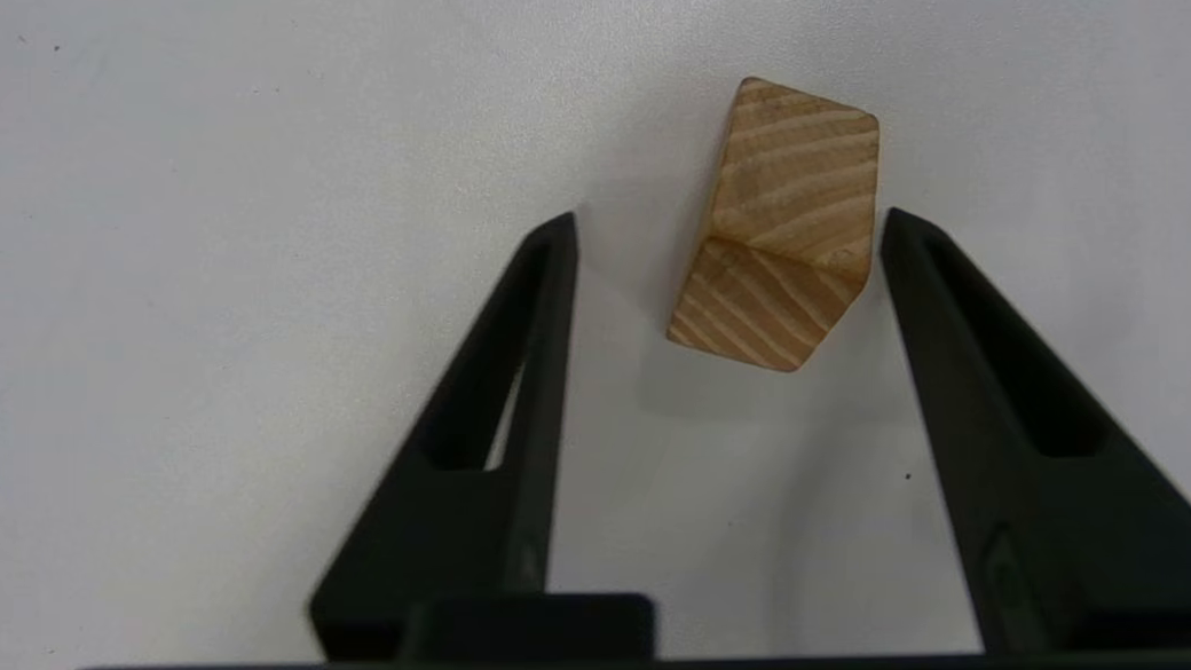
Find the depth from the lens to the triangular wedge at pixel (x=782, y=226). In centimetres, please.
Maybe 10.7 cm.
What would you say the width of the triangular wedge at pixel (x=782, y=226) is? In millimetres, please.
About 25 mm, judging by the image.
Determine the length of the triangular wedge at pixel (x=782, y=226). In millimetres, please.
My estimate is 47 mm.
